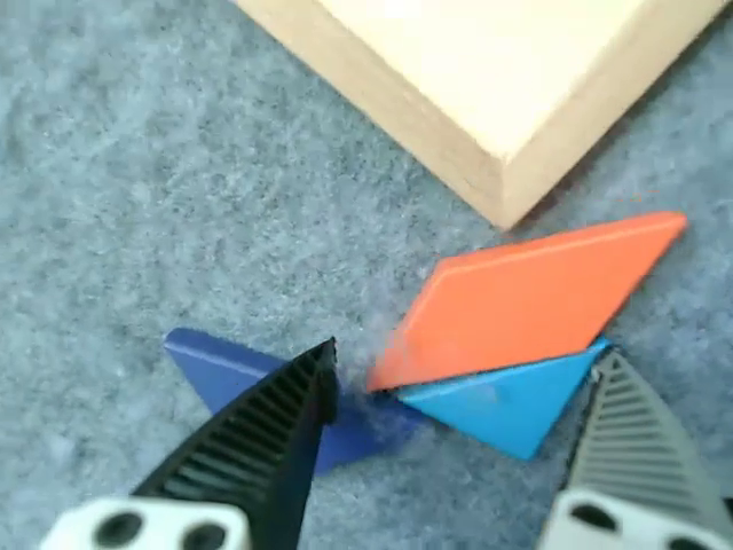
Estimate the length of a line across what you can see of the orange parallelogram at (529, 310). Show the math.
Actual size: about 2.6 cm
Opposite edges: (514, 244), (540, 359)
Size in the image = sqrt((540 - 514)^2 + (359 - 244)^2) = 118 px
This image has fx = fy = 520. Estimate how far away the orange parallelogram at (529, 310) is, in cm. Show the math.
Depth = focal length * actual size / size in the image = 520 * 2.6 / 118 = 11.5 cm
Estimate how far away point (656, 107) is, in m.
0.101
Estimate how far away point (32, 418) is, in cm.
13.9
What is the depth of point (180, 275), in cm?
12.2
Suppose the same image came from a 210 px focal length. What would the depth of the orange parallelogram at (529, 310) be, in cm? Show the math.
Depth = focal length * actual size / size in the image = 210 * 2.6 / 118 = 4.6 cm
